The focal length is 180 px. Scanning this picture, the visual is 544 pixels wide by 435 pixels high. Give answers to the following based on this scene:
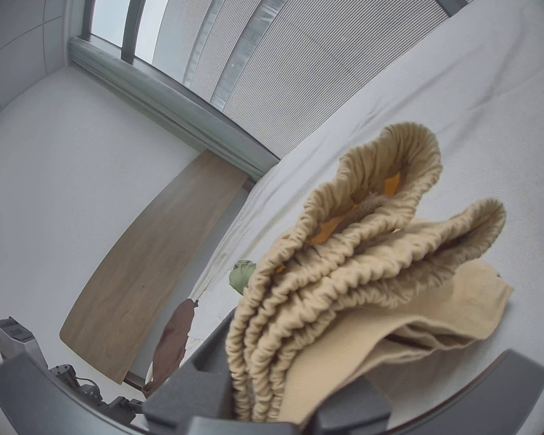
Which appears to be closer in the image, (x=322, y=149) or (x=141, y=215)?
(x=322, y=149)

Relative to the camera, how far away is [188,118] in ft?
3.284

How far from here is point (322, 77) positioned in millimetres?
735

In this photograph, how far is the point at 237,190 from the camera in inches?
47.61

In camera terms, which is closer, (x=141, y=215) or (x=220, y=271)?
(x=220, y=271)

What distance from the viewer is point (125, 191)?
33.81 inches

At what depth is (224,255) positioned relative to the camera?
70.9 cm

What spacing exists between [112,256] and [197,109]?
99.4 cm

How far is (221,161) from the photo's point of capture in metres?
1.234

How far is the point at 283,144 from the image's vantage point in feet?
3.621

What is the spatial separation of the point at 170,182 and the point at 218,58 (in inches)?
33.31

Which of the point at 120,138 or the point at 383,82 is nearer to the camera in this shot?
the point at 383,82

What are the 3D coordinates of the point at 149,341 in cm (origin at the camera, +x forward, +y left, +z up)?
(63.0, 58.7, -60.6)

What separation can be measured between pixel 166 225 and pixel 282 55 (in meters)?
1.119

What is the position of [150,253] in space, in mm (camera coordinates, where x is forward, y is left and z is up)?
(791, 630, -192)

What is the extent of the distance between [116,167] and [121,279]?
0.698 meters

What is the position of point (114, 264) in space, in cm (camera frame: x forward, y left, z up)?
(67.9, 78.7, -23.8)

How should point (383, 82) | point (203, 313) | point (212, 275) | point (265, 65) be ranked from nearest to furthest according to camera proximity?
1. point (203, 313)
2. point (383, 82)
3. point (212, 275)
4. point (265, 65)

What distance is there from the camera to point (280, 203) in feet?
1.749

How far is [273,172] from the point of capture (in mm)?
1006

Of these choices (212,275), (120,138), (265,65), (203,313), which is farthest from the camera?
(120,138)

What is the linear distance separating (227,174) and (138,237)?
0.715 m

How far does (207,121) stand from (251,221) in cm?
77.9
